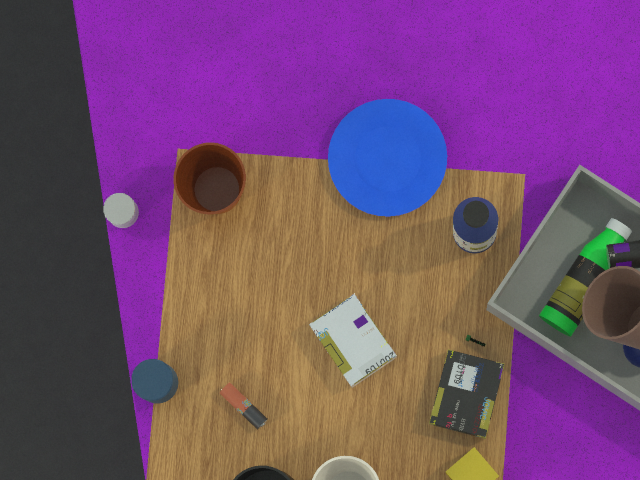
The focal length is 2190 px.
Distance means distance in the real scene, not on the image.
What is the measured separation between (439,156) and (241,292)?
295 millimetres

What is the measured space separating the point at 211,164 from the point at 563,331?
47.7cm

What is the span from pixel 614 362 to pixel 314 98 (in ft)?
1.614

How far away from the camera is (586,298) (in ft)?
8.432

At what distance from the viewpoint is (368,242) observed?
269.8 cm

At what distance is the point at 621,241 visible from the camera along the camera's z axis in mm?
2645

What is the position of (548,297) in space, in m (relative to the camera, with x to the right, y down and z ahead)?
(0.278, 0.070, 2.673)

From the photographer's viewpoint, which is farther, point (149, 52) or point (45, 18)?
point (45, 18)

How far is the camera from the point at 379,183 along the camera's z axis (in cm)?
270.4

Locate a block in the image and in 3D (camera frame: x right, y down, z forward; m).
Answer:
(472, 468), at (0.181, 0.272, 2.608)

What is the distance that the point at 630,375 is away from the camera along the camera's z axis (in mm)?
2654

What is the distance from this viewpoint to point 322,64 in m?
2.733

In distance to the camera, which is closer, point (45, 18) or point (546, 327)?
point (546, 327)

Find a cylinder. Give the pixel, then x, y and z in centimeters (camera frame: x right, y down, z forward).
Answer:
(121, 210), at (-24.3, -3.6, 268.9)

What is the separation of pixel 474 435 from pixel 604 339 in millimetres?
197

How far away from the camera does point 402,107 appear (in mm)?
2705

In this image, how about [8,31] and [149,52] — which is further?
[8,31]

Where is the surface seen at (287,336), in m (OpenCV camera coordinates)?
(-0.040, 0.118, 2.688)

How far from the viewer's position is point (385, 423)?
266.7 cm
